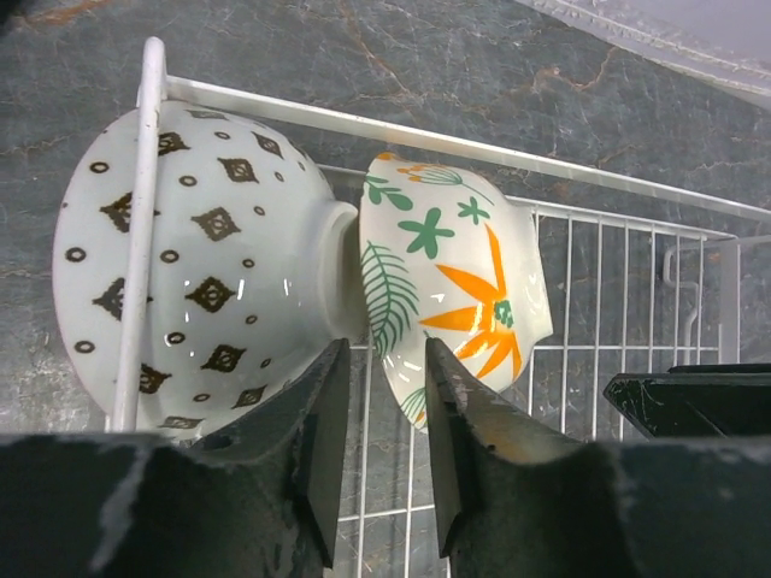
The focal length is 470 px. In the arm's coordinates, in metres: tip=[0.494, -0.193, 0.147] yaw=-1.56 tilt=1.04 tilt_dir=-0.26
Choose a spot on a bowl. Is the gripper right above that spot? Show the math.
Bowl: at (451, 258)
Spot straight below the gripper: (382, 348)
Gap right in the image ~ 0.022 m
Gap up in the image ~ 0.030 m
Image right, in the arm's axes = (cos(yaw), sin(yaw)) = (cos(-1.56), sin(-1.56)) = (0.011, -1.000)
Image up, in the arm's axes = (-sin(yaw), cos(yaw)) = (1.000, 0.011)
Move = gap right * image right + gap up * image up = 0.022 * (0.011, -1.000) + 0.030 * (1.000, 0.011) = (0.030, -0.022) m
Target = tip + move = (0.494, -0.193) + (0.030, -0.022) = (0.524, -0.215) m
Distance to move = sqrt(0.030**2 + (-0.022)**2) = 0.037 m
Lined up (within 0.02 m)? 0.037 >= 0.02, so no
